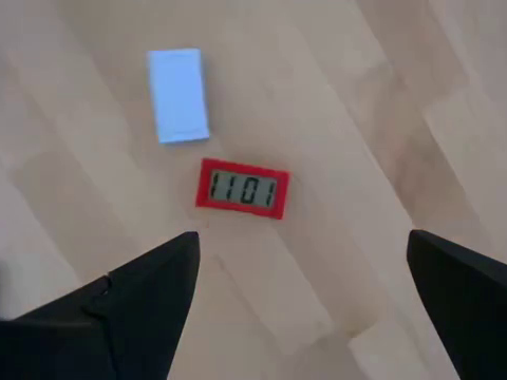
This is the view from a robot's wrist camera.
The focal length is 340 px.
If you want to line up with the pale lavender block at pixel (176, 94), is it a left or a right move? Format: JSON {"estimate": "left"}
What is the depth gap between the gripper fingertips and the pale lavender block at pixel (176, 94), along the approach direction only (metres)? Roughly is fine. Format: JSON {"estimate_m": 0.15}
